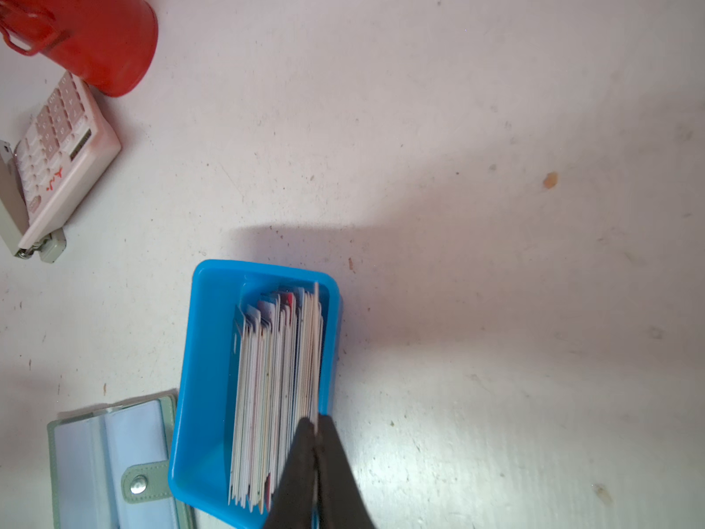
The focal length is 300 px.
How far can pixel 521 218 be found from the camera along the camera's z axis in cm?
16.7

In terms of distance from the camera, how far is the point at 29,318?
27.1cm

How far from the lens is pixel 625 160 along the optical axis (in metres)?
0.16

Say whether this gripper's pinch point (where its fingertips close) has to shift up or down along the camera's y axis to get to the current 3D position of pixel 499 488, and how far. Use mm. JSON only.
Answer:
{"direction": "down", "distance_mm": 54}

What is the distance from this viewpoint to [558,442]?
15.5 centimetres

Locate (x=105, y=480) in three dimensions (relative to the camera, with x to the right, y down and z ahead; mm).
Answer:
(-202, 165, 214)

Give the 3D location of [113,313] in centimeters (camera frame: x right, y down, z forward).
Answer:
(-21.6, 4.2, 23.8)

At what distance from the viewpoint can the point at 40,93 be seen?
300mm

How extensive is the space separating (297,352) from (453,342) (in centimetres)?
8.5

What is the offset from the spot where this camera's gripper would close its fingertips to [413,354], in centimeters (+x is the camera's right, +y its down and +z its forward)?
(4.8, -0.3, 8.0)

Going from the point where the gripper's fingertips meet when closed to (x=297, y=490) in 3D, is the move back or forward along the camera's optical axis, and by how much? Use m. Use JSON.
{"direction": "back", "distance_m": 0.030}

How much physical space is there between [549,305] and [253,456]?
6.40 inches

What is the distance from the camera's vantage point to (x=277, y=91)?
0.697ft

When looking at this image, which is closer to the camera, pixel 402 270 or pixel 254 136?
pixel 402 270

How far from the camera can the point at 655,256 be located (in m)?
0.15

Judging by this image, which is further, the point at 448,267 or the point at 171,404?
the point at 171,404

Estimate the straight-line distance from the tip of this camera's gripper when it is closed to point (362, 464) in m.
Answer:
0.10

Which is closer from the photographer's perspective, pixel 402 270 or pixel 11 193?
pixel 402 270

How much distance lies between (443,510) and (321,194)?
181 millimetres

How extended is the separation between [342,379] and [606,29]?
218 millimetres

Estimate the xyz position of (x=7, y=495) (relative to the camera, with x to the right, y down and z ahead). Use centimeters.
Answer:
(-36.0, 22.7, 25.9)

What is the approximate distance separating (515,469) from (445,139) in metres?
0.17

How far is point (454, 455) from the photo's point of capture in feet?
0.54

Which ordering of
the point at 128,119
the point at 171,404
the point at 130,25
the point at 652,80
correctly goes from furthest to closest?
the point at 128,119
the point at 130,25
the point at 171,404
the point at 652,80

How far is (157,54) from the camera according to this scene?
250mm

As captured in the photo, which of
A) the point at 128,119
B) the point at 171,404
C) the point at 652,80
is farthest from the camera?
the point at 128,119

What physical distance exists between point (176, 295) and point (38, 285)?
0.20 meters
